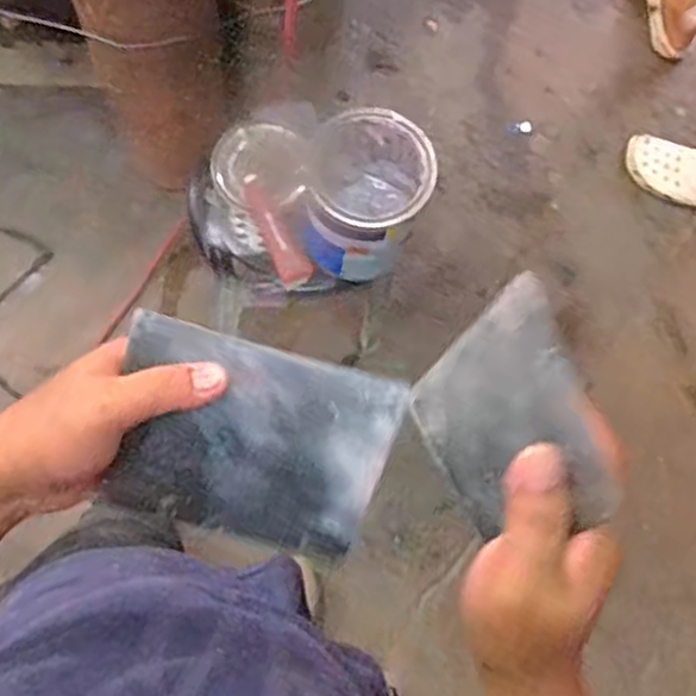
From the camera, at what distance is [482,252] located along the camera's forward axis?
5.916 ft

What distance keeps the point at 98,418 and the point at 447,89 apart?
1.582m

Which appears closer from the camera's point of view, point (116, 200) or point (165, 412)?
point (165, 412)

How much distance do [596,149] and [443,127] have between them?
13.32 inches

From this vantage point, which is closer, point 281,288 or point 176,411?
point 176,411

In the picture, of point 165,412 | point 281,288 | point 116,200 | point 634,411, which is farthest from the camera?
point 634,411

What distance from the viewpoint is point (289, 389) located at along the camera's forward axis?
391 millimetres

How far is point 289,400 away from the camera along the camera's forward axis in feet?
1.285

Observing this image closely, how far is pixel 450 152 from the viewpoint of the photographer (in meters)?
1.790

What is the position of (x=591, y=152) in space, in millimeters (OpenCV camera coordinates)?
(524, -429, 1696)

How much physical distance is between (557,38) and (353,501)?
1596 millimetres

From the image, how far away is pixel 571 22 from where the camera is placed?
1743mm

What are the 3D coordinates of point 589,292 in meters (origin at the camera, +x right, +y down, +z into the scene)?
(0.526, -0.131, 1.753)

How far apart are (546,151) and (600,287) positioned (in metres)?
0.321

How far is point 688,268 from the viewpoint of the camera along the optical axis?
5.705 ft

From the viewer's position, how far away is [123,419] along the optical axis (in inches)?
14.33

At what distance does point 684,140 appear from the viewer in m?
1.774

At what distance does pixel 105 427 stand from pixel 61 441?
0.070ft

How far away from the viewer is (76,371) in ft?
1.189

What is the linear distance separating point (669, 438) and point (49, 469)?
165.4 centimetres

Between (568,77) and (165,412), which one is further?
(568,77)

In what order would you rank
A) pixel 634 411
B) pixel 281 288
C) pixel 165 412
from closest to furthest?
pixel 165 412 < pixel 281 288 < pixel 634 411

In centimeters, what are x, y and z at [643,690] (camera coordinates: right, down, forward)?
(52.6, 60.9, 152.0)
